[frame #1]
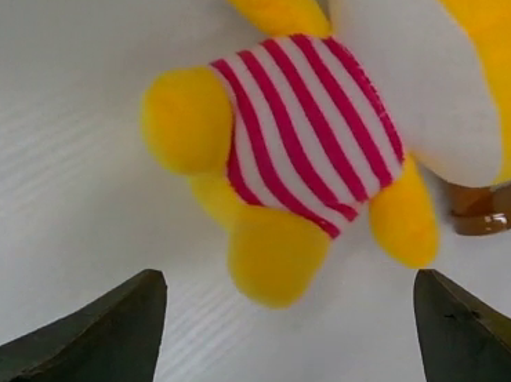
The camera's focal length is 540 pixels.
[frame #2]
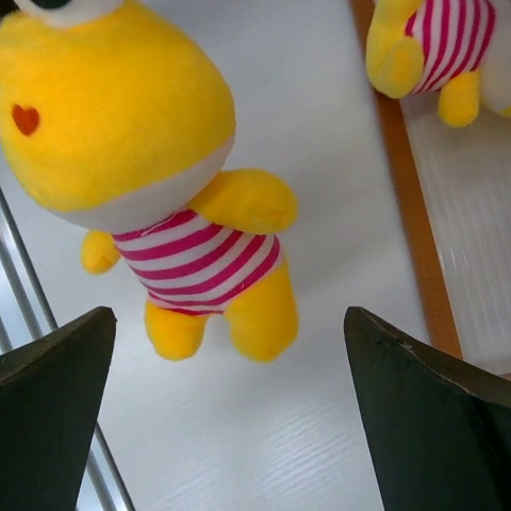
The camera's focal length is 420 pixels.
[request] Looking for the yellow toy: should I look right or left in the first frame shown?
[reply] right
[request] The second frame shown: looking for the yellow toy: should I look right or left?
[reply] left
